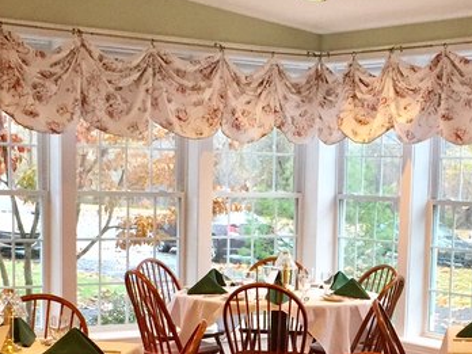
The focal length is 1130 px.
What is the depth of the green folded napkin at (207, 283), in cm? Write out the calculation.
Opposite edges: (186, 292), (227, 292)
Actual span ~ 23.7 cm
Span in pixels = 227 - 186 = 41 px
Depth = focal length * actual span / span in pixels = 1130 * 23.7 / 41 = 653.2 cm
